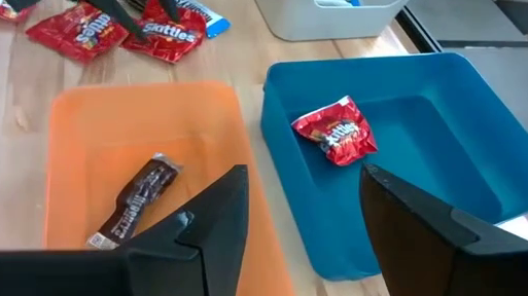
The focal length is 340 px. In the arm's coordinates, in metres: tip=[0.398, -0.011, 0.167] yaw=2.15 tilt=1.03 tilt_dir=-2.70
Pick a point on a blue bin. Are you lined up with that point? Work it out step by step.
Blue bin: at (455, 144)
Spot straight below the gripper: (244, 292)
Error right in the image ≈ 0.238 m
Error up in the image ≈ 0.173 m
Image right, in the arm's axes = (cos(yaw), sin(yaw)) = (cos(2.15), sin(2.15)) = (-0.547, 0.837)
Image up, in the arm's axes = (-sin(yaw), cos(yaw)) = (-0.837, -0.547)
Move = error right × image right + error up × image up = 0.238 × (-0.547, 0.837) + 0.173 × (-0.837, -0.547) = (-0.275, 0.105) m
New position = tip + move = (0.398, -0.011) + (-0.275, 0.105) = (0.123, 0.094) m
Distance to move = √((-0.275)² + 0.105²) = 0.294 m
Lined up (within 0.02 m)? 0.294 ≥ 0.02, so no
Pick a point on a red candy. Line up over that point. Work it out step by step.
Red candy: at (335, 125)
Spot straight below the gripper: (244, 292)
Error right in the image ≈ 0.079 m
Error up in the image ≈ 0.156 m
Image right, in the arm's axes = (cos(yaw), sin(yaw)) = (cos(2.15), sin(2.15)) = (-0.547, 0.837)
Image up, in the arm's axes = (-sin(yaw), cos(yaw)) = (-0.837, -0.547)
Move = error right × image right + error up × image up = 0.079 × (-0.547, 0.837) + 0.156 × (-0.837, -0.547) = (-0.174, -0.019) m
New position = tip + move = (0.398, -0.011) + (-0.174, -0.019) = (0.224, -0.030) m
Distance to move = √((-0.174)² + (-0.019)²) = 0.175 m
Already lined up (within 0.02 m)? 0.175 ≥ 0.02, so no
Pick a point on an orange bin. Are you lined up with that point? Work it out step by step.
Orange bin: at (114, 123)
Spot straight below the gripper: (244, 292)
Error right in the image ≈ -0.117 m
Error up in the image ≈ 0.112 m
Image right, in the arm's axes = (cos(yaw), sin(yaw)) = (cos(2.15), sin(2.15)) = (-0.547, 0.837)
Image up, in the arm's axes = (-sin(yaw), cos(yaw)) = (-0.837, -0.547)
Move = error right × image right + error up × image up = -0.117 × (-0.547, 0.837) + 0.112 × (-0.837, -0.547) = (-0.030, -0.159) m
New position = tip + move = (0.398, -0.011) + (-0.030, -0.159) = (0.368, -0.170) m
Distance to move = √((-0.030)² + (-0.159)²) = 0.162 m
Lined up (within 0.02 m)? 0.162 ≥ 0.02, so no
